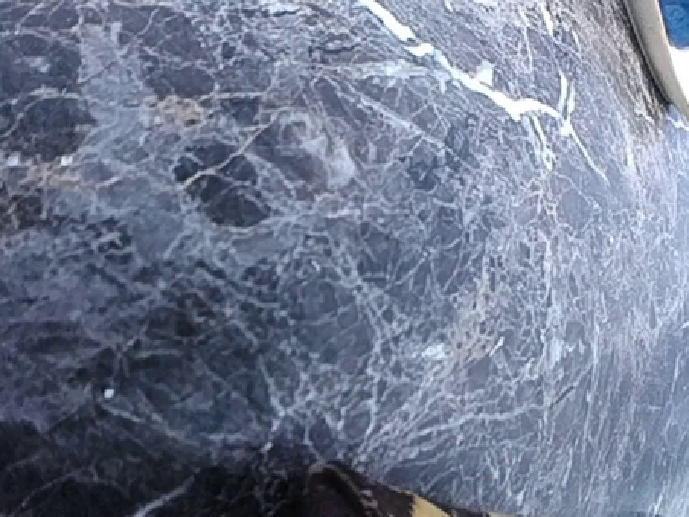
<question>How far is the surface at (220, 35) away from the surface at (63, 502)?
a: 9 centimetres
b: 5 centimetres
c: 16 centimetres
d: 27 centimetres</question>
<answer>a</answer>
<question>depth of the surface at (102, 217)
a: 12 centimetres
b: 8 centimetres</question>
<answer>b</answer>
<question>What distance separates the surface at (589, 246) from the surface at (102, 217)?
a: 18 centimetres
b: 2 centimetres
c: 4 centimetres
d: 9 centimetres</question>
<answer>a</answer>
